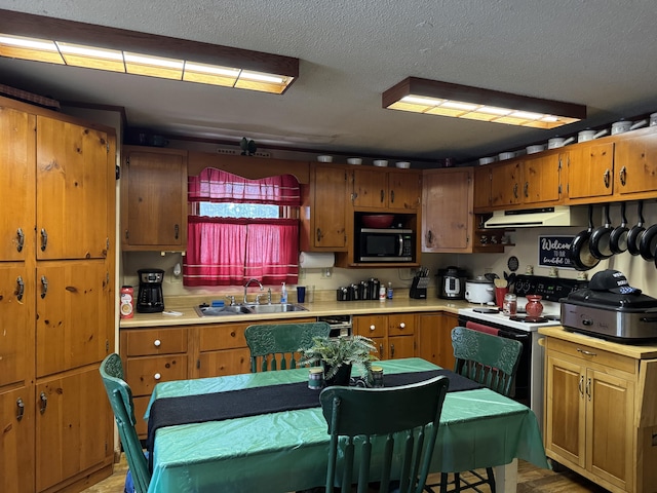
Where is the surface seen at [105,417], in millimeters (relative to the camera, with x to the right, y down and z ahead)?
(-1434, 1098, 2873)

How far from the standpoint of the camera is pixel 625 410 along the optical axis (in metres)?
2.45

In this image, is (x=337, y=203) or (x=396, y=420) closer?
(x=396, y=420)

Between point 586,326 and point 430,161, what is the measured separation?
2600 mm

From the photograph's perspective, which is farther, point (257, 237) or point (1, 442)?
point (257, 237)

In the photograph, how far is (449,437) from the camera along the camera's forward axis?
1.66 m

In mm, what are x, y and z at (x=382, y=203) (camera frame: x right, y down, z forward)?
(523, -413, 4336)

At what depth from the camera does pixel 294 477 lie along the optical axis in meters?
1.46

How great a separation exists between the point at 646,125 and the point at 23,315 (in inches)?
151

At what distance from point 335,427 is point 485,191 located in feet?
10.6

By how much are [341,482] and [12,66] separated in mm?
2586

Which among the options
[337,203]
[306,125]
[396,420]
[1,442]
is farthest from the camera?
[337,203]

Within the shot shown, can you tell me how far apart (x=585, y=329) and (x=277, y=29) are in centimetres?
244

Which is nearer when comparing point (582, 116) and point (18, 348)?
point (18, 348)

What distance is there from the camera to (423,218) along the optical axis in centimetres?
448

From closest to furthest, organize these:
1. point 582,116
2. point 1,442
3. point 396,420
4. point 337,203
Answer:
point 396,420 < point 1,442 < point 582,116 < point 337,203

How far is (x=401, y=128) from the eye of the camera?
3.57m

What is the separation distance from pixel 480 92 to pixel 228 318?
2.35 meters

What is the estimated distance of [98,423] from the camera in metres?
2.82

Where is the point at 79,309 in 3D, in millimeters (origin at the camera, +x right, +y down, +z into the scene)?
(-1494, 379, 2684)

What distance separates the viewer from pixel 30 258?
7.88 feet

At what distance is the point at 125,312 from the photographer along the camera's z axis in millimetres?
3273

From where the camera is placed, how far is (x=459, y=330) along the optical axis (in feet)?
8.16
